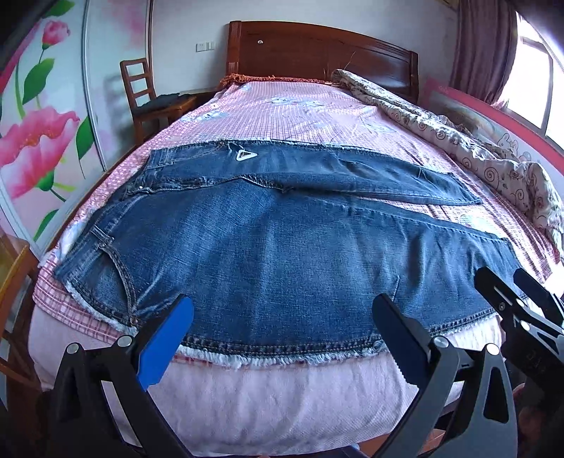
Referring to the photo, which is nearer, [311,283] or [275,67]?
[311,283]

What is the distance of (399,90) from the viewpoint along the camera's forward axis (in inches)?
63.13

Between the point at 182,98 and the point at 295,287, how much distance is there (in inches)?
62.57

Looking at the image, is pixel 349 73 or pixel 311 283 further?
pixel 349 73

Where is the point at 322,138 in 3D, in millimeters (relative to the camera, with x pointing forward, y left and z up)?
(529, -108, 259)

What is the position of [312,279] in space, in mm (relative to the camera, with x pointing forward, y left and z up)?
(192, -28, -39)

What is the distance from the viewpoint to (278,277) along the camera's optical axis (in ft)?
0.628

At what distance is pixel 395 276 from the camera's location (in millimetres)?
199

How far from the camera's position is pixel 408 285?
0.192 m

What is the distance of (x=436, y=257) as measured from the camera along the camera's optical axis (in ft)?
0.721

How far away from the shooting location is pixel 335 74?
52.06 inches

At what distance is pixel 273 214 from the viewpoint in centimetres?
24.7

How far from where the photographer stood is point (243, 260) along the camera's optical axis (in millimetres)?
200

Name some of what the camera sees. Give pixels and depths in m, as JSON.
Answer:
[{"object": "bed", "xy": [282, 405], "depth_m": 0.123}, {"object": "jeans", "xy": [282, 254], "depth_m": 0.210}]

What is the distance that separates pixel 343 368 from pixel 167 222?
21.6cm

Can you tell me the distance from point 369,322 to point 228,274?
131 mm

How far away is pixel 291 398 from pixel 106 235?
0.824 feet

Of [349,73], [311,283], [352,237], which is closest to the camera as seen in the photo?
[311,283]
